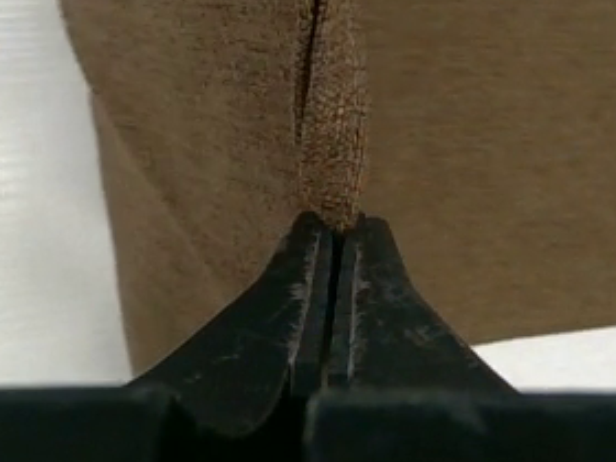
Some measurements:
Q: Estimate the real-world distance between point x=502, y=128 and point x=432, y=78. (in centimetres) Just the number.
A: 3.3
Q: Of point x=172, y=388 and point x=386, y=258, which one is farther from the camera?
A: point x=386, y=258
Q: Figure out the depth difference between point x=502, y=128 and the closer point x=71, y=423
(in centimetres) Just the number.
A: 25.5
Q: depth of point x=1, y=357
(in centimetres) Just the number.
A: 30.1
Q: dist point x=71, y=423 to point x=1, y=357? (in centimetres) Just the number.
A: 28.3
